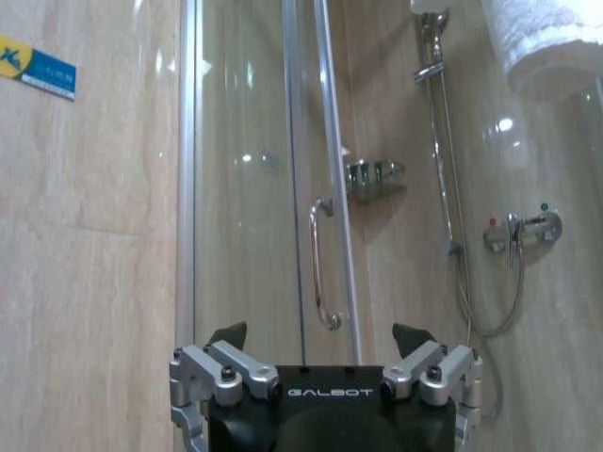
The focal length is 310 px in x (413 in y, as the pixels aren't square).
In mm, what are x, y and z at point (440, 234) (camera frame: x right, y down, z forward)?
(514, 12, 1167)

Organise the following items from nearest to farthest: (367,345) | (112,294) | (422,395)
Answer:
1. (422,395)
2. (112,294)
3. (367,345)

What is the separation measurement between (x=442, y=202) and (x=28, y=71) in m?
1.223

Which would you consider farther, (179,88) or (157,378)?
(179,88)

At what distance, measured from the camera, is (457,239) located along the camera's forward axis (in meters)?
1.116

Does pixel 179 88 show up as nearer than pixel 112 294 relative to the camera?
No

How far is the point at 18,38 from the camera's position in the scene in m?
0.618

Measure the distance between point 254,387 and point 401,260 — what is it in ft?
4.005

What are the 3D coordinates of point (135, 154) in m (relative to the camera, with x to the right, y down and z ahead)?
(-0.410, -0.135, 0.739)

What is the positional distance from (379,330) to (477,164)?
0.619 metres

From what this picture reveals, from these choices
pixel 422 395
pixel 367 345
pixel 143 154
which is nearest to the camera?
pixel 422 395

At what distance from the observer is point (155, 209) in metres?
0.752

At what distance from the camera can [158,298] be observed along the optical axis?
0.719m

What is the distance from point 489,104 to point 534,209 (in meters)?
0.318

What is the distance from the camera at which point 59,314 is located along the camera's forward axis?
23.14 inches

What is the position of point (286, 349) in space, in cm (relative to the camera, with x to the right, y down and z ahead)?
(-3.0, 15.0, 51.2)

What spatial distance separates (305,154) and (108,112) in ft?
1.641

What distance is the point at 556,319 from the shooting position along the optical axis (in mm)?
894

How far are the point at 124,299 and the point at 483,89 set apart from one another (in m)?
1.229

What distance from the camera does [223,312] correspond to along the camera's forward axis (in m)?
0.651

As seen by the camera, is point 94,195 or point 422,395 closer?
point 422,395

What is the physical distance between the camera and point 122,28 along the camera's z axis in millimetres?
765

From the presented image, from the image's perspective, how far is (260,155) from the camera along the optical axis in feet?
2.064
